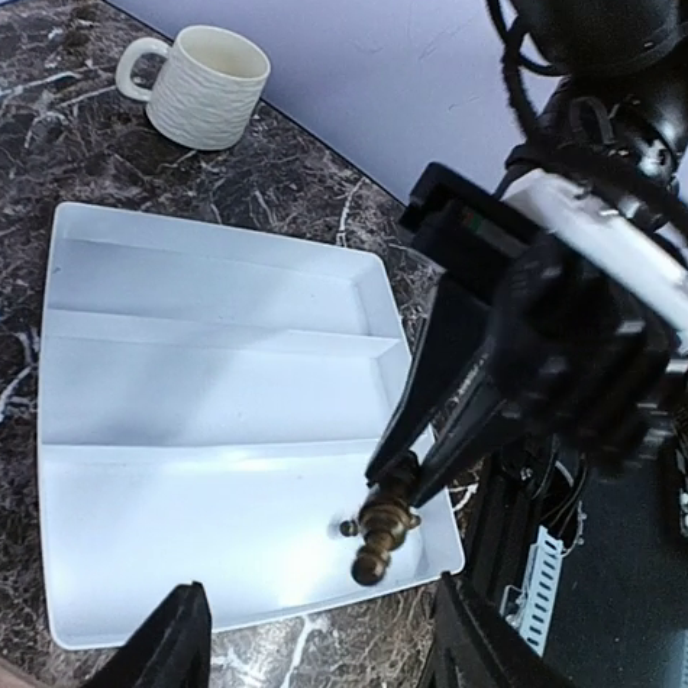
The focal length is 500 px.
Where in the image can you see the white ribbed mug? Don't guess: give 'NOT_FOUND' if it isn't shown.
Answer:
(204, 83)
